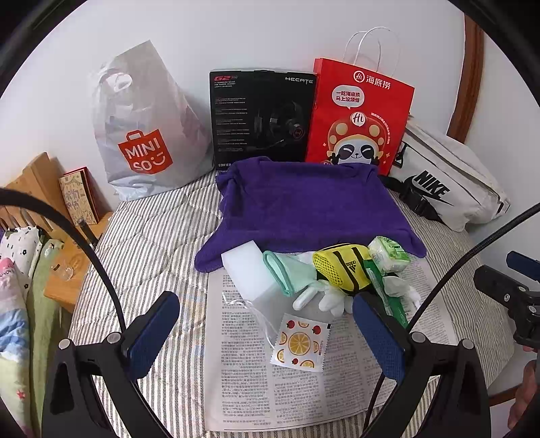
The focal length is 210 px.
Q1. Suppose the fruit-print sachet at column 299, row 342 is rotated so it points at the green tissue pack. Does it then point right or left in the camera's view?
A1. right

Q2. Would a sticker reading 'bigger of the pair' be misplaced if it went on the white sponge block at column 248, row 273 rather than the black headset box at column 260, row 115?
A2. yes

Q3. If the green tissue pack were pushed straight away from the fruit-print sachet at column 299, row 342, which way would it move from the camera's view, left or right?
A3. right

